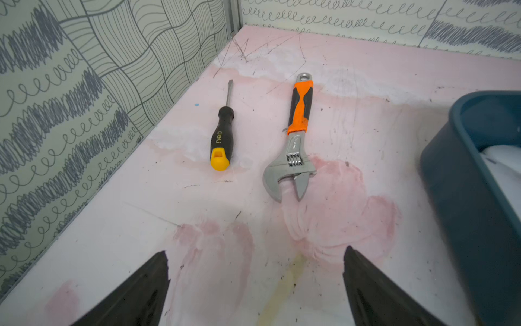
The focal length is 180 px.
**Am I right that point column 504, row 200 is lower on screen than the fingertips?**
nope

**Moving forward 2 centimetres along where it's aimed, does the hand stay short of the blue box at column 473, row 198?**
yep

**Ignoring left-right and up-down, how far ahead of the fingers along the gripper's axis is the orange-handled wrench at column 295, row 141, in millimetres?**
138 millimetres

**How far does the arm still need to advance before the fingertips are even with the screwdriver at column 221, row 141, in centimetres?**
12.6 centimetres

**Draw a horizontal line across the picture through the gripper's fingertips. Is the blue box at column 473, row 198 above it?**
yep

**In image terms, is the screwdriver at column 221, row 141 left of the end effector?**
yep

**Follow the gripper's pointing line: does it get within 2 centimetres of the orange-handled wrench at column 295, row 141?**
nope

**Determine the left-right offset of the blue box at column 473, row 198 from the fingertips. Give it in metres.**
0.156 metres to the right

